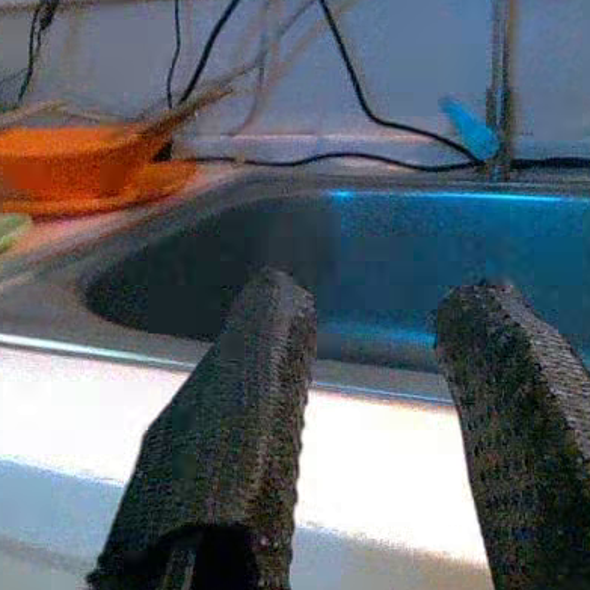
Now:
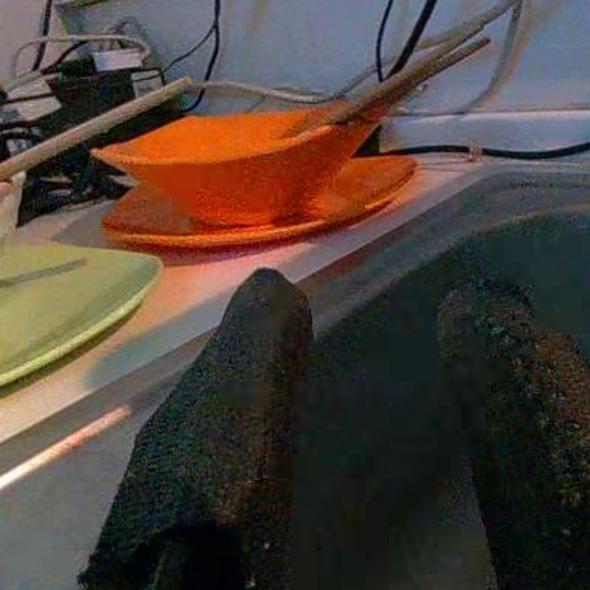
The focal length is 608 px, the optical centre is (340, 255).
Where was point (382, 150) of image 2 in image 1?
[173, 156]
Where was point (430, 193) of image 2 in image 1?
[205, 185]
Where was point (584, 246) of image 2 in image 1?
[303, 216]
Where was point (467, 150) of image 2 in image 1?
[233, 160]
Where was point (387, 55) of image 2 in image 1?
[175, 89]
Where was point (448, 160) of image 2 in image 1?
[220, 166]
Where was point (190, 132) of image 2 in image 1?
[20, 138]
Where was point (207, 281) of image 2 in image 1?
[51, 233]
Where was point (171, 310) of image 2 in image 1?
[31, 246]
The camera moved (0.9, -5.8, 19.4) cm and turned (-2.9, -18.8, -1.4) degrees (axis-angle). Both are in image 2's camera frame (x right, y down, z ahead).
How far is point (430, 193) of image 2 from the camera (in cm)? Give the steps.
Same point in image 1: (205, 185)
Lens distortion: small
Corrected for the turn = (205, 185) rotated by (2.9, 18.8, 1.4) degrees = (409, 154)
Disparity in y = 154 − 193 = -39 px
Pixels from centre = 154 − 255 = -101 px
Depth = (focal length × move down − pixels from centre × move ahead) / disparity = (608 × (-5.8) − (-101) × 19.4) / (-39) = (-3526.4 − (-1959.4)) / (-39) = -1567 / (-39) = 40.2 cm
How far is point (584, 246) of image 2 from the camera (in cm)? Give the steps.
Same point in image 1: (303, 216)
Lens distortion: small
Corrected for the turn = (303, 216) rotated by (2.9, 18.8, 1.4) degrees = (508, 184)
Disparity in x = 508 − 584 = -76 px
Pixels from centre = 508 − 340 = 168 px
Depth = (focal length × move right − pixels from centre × move ahead) / disparity = (608 × 0.9 − 168 × 19.4) / (-76) = (547.2 − 3259.2) / (-76) = -2712 / (-76) = 35.7 cm
